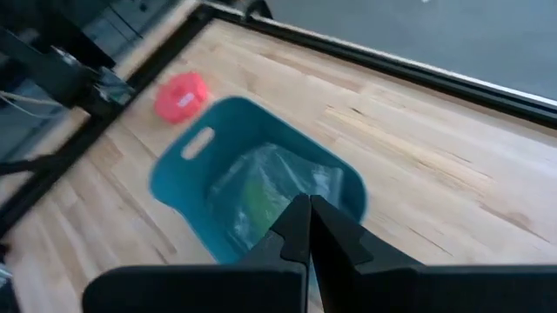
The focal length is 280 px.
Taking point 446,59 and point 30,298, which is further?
point 446,59

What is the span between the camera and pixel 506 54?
1309 millimetres

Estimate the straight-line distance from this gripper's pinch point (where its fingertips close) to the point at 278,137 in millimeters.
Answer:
288

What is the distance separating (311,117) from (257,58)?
21.6 centimetres

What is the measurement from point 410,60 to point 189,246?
0.473 m

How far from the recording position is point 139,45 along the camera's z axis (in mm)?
791

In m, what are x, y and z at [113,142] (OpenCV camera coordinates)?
(-0.389, -0.036, 0.639)

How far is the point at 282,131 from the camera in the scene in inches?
14.71

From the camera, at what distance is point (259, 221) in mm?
375

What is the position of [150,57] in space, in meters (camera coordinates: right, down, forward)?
(-0.344, -0.260, 0.725)

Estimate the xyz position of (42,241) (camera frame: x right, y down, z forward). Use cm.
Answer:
(-49.1, 17.0, 56.6)

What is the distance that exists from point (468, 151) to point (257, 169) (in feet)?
0.953

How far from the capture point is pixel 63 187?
24.57 inches

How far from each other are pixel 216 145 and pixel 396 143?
271 mm

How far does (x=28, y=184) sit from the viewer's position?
641 millimetres

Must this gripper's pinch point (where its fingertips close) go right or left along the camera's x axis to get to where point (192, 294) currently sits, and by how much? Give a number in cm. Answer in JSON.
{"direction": "left", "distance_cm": 2.2}

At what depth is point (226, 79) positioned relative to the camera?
24.06 inches

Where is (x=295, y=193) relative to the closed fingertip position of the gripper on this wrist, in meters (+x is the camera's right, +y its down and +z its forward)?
(0.005, 0.027, 0.252)

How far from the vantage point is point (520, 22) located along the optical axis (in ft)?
4.480

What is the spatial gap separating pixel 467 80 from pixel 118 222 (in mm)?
637

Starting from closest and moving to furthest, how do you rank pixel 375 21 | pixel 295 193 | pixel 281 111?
pixel 295 193 < pixel 281 111 < pixel 375 21

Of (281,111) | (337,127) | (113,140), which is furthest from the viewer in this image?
(113,140)

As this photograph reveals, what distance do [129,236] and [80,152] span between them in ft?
0.956

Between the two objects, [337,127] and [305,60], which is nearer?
[337,127]

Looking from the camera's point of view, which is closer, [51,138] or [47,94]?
[47,94]

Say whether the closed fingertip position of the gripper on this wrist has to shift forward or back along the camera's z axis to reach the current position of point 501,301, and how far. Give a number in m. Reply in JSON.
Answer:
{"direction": "back", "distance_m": 0.073}

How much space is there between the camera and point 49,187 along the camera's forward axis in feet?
2.084
